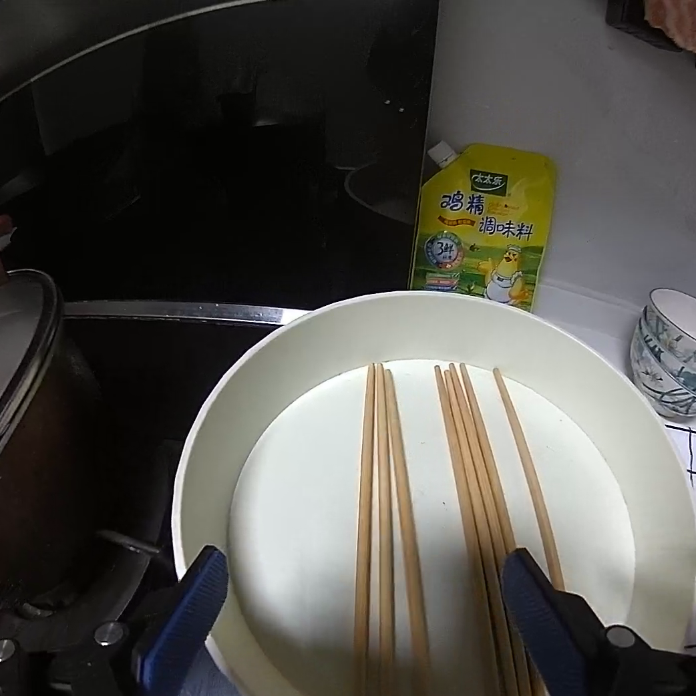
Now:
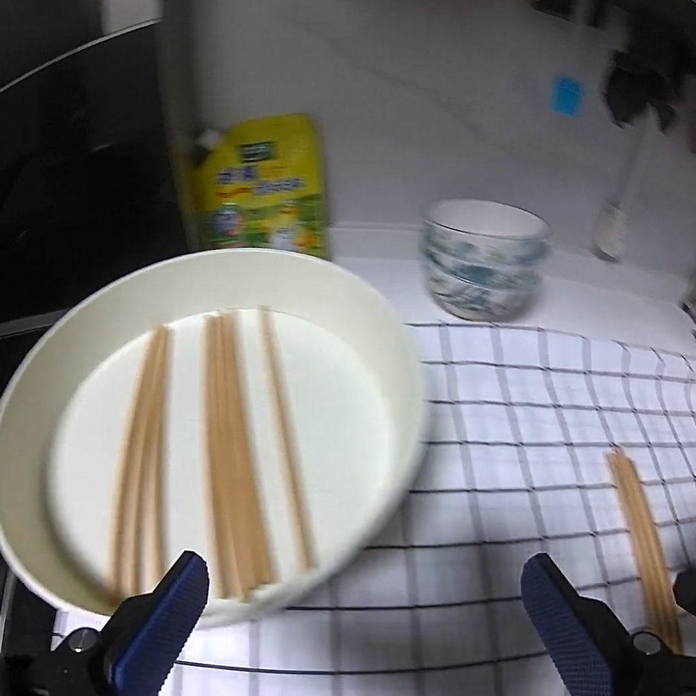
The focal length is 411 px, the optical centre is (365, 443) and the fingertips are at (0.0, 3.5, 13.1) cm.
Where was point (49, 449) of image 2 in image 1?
[238, 490]
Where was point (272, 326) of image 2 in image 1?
[509, 396]
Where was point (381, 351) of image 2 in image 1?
[631, 452]
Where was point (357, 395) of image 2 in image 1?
[604, 498]
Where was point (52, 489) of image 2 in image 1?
[241, 541]
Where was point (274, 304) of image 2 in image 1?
[509, 369]
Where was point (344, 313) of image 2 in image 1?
[596, 404]
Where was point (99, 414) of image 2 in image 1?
[302, 458]
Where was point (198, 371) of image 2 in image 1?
[440, 432]
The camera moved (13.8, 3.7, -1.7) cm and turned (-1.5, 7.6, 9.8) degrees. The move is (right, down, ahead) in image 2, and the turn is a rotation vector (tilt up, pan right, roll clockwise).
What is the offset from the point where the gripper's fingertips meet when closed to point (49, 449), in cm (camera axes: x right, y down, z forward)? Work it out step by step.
In image 1: (238, 490)
Lens distortion: too large to triangulate
Estimated depth: about 24.5 cm
Right of the camera: about -24.2 cm
Down from the camera: about 0.5 cm
Offset = (right, down, depth) - fingertips = (-24.2, 0.5, 24.5) - (0.0, 3.5, 13.1) = (-24.2, -3.0, 11.4) cm
Is that point where the fingertips would close? no
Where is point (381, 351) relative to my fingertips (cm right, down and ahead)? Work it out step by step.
In image 1: (631, 452)
Lens distortion: too large to triangulate
Estimated depth: about 28.0 cm
Right of the camera = (x - centre x) * depth / focal length = (381 - 365) * 28.0 / 411 = 1.1 cm
Down from the camera = (y - centre y) * depth / focal length = (351 - 443) * 28.0 / 411 = -6.3 cm
Offset = (right, down, depth) - fingertips = (1.1, -6.3, 28.0) - (0.0, 3.5, 13.1) = (1.1, -9.8, 14.9) cm
Is that point where the fingertips would close? no
